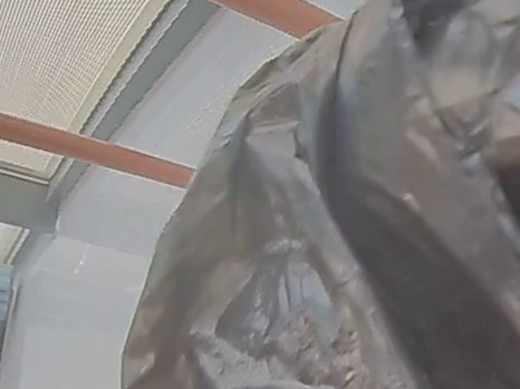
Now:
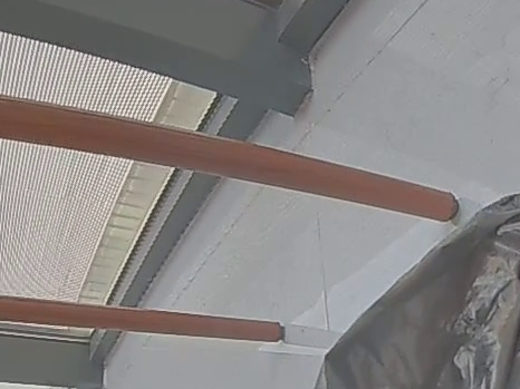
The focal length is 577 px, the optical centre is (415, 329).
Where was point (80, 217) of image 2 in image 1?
[58, 50]
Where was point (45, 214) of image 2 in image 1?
[22, 40]
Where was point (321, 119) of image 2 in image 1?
out of view
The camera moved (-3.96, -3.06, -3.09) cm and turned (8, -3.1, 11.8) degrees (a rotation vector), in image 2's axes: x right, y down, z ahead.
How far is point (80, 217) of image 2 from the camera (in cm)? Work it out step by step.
Match in image 1: (58, 50)
Lens distortion: too large to triangulate
Depth ~ 112.3 cm
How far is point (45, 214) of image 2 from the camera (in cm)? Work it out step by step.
Match in image 1: (22, 40)
Lens distortion: too large to triangulate
Depth ~ 108.0 cm
